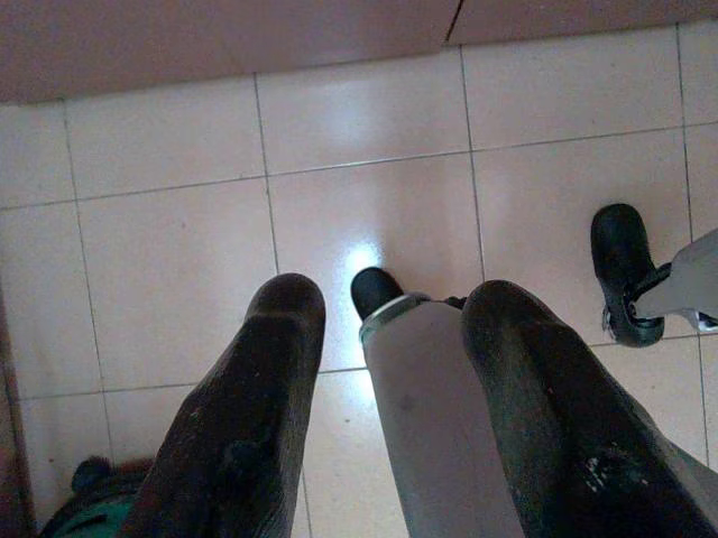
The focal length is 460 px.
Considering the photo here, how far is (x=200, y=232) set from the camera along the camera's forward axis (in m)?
0.653

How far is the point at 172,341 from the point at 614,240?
0.647 m

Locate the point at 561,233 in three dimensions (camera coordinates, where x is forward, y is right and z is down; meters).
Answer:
(0.635, 0.279, -0.046)

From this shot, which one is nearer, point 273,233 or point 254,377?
point 254,377

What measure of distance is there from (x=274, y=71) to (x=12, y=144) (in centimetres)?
40.0

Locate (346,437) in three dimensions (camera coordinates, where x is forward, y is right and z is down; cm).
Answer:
(66.9, -2.5, 25.4)

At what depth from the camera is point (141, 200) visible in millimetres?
653

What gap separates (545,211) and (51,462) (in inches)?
32.97

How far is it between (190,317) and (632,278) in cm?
61.8

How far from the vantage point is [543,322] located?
0.079m

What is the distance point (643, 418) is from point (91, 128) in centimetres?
75.7

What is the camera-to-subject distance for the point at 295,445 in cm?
7.1

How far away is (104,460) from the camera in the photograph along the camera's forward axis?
0.687 metres

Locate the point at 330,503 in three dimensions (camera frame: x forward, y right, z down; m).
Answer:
(0.679, -0.050, 0.359)

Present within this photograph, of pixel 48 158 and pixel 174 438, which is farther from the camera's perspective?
pixel 48 158

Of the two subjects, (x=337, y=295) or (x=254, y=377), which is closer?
(x=254, y=377)

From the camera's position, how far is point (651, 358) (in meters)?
0.651

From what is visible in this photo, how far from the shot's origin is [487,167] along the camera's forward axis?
2.094 feet

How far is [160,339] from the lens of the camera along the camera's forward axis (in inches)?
26.28

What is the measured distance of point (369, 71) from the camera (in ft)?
2.027

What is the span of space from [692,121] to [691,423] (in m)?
0.426
